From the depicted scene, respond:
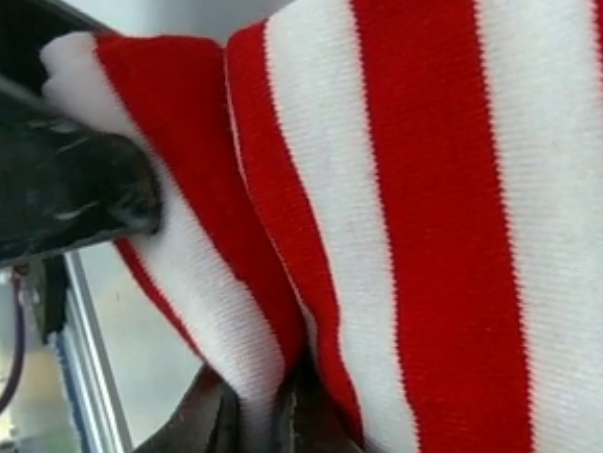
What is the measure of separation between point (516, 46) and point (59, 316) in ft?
1.224

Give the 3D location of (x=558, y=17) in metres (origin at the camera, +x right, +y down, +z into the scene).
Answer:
(0.023, -0.018, 0.073)

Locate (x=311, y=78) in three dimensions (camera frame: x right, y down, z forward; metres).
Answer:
(0.001, -0.018, 0.101)

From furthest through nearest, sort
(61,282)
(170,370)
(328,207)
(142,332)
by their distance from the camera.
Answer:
(61,282) → (142,332) → (170,370) → (328,207)

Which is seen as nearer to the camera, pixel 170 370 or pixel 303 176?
pixel 303 176

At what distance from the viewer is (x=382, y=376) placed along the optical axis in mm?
102

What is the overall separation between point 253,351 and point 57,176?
39 mm

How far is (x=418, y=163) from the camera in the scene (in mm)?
91

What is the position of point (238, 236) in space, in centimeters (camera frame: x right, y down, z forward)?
(-0.9, 0.2, 12.3)

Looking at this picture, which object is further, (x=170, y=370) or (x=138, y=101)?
(x=170, y=370)

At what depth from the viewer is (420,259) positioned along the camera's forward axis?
93mm

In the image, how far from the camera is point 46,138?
0.392 ft

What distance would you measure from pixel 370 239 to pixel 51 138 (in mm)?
51

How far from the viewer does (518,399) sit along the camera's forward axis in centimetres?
8.6

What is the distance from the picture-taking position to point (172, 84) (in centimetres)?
12.9

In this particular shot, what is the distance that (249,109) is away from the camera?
11.4cm

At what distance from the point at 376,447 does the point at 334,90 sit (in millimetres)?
45

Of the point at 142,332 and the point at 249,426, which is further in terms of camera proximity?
the point at 142,332

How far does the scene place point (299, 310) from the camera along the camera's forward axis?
0.125 metres

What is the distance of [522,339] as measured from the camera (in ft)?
0.275

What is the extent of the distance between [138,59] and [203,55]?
0.010 metres

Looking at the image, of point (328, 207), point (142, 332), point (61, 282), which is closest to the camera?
point (328, 207)
